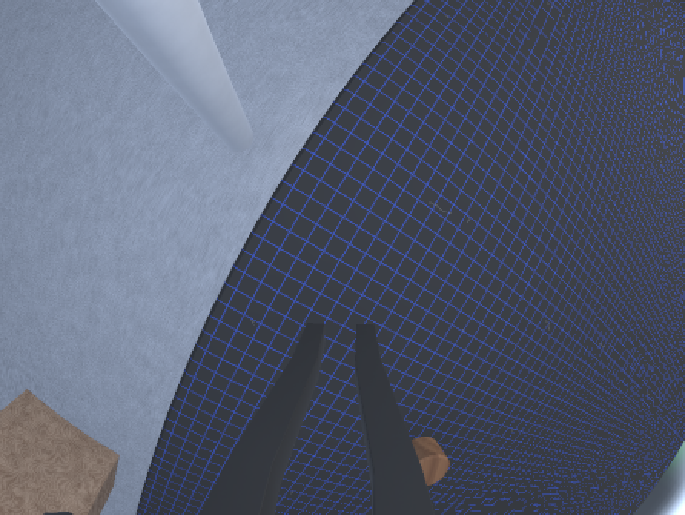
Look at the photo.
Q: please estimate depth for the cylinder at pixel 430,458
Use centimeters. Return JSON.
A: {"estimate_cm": 16.0}
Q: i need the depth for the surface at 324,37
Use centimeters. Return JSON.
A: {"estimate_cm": 85.9}
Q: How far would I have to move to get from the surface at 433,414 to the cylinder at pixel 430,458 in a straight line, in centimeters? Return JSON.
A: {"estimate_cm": 3.1}
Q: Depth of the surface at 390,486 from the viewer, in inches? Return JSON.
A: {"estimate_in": 2.5}
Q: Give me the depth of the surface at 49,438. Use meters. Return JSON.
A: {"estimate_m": 0.712}
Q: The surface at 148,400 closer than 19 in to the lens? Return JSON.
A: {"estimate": false}
